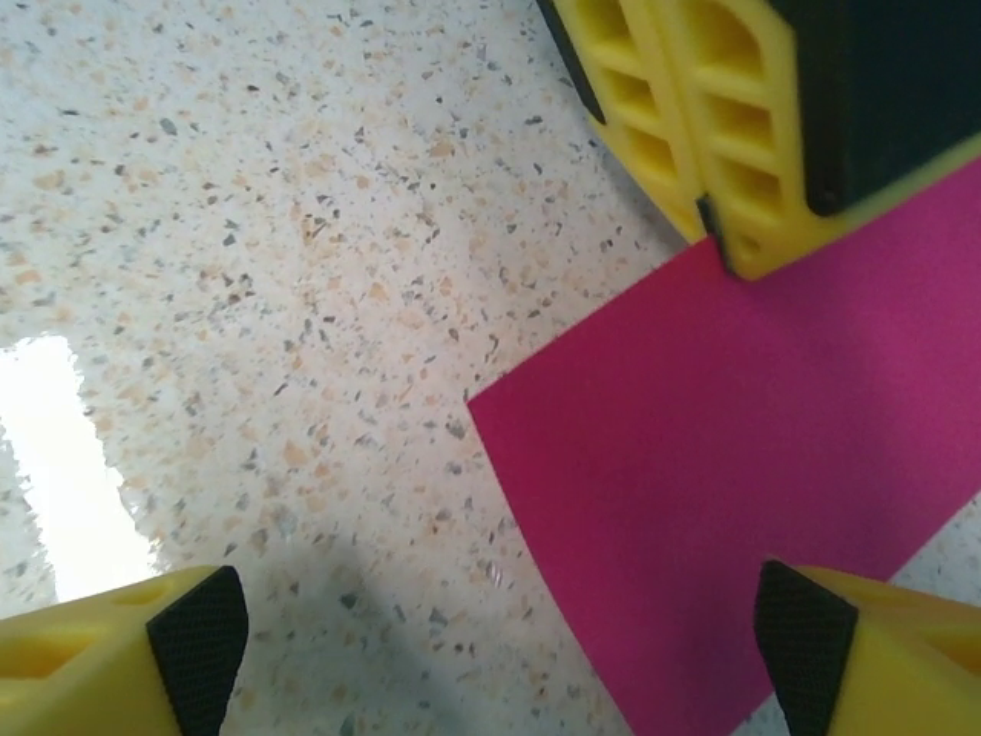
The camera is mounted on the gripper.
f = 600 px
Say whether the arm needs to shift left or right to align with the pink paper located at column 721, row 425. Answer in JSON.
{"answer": "right"}

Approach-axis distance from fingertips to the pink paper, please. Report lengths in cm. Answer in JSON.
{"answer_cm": 4.1}

